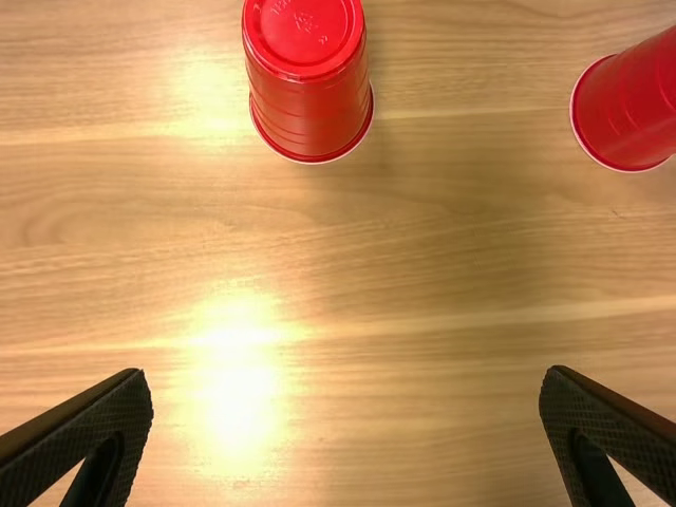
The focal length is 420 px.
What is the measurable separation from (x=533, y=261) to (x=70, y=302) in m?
0.359

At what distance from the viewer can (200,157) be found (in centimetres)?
31.4

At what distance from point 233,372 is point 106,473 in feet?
0.845

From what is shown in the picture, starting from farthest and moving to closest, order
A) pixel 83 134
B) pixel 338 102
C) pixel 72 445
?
pixel 83 134 → pixel 338 102 → pixel 72 445

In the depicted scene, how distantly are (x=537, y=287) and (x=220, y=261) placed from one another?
0.813 feet

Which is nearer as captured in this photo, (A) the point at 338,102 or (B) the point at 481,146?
(A) the point at 338,102

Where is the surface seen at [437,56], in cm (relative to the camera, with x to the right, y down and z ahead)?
(7.6, -15.3, 32.3)

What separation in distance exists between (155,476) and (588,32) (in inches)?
19.17

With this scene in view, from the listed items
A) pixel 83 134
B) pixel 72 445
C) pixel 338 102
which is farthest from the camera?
pixel 83 134

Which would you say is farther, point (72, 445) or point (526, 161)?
point (526, 161)

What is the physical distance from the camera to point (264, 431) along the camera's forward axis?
12.40 inches

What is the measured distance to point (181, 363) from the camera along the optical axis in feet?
1.026

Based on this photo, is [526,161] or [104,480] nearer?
[104,480]

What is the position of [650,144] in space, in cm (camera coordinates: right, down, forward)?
(21.8, -7.6, 28.8)

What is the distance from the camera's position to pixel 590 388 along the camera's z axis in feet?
0.235

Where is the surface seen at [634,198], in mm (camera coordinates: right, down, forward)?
(235, -43, 329)

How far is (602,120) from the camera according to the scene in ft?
0.988

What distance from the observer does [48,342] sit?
0.309 meters

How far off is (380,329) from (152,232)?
189 mm

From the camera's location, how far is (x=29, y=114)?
0.309 m

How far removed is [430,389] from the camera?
1.052 ft

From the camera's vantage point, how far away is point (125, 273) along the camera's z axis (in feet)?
1.021

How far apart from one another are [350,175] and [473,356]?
171mm
